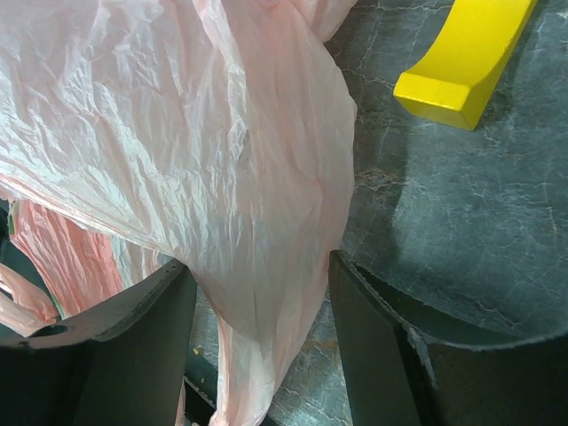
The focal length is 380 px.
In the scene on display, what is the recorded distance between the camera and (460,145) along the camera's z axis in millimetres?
147

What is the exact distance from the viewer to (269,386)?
0.148m

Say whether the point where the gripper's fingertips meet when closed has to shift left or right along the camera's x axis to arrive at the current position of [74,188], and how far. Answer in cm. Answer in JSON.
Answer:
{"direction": "left", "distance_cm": 6.6}

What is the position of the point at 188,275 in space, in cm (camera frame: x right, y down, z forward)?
(-3.2, 2.1, 12.6)

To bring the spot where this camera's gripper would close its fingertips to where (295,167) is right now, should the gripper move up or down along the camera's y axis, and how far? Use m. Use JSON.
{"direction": "up", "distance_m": 0.034}

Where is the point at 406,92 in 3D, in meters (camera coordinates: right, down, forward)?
(0.042, -0.042, 0.134)

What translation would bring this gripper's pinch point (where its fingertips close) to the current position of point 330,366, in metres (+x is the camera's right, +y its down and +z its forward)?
(0.028, 0.049, 0.017)

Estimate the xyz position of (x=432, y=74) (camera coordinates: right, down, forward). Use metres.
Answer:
(0.051, -0.047, 0.133)

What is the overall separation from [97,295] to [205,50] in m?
0.159

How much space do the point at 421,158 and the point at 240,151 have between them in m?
0.074

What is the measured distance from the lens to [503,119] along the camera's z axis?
5.49 inches

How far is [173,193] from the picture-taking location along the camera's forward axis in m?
0.128

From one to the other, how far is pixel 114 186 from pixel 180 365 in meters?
0.064

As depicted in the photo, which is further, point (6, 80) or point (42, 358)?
point (6, 80)

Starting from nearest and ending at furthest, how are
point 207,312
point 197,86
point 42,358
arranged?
point 42,358 → point 197,86 → point 207,312

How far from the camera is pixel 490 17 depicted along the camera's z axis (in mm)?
135

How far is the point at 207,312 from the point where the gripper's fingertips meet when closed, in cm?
7.9

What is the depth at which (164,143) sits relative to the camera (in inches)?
5.04

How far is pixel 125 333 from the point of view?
0.073 metres

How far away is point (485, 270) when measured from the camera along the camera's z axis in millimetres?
138

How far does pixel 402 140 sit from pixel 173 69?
0.305 ft

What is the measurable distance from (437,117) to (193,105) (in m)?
0.089

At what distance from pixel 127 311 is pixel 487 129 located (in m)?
0.134

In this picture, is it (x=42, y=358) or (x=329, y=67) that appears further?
(x=329, y=67)

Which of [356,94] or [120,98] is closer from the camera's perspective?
[120,98]

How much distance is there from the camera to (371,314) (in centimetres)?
9.1

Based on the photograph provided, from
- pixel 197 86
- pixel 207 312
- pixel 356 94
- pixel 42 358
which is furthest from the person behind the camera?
pixel 207 312
